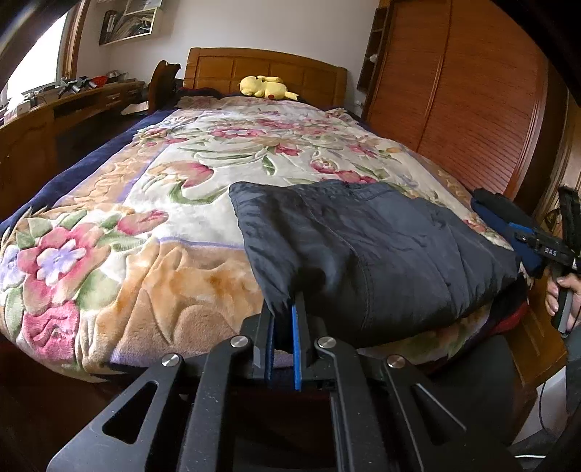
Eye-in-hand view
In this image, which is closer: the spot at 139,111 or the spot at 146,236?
spot at 146,236

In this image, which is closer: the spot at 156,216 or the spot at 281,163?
spot at 156,216

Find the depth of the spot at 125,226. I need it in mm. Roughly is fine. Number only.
253

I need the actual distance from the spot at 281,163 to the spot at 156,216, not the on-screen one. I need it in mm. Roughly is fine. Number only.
353

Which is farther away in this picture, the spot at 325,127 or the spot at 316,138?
spot at 325,127

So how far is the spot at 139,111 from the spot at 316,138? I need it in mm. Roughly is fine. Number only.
1189

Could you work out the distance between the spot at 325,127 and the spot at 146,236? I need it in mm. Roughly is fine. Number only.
1087

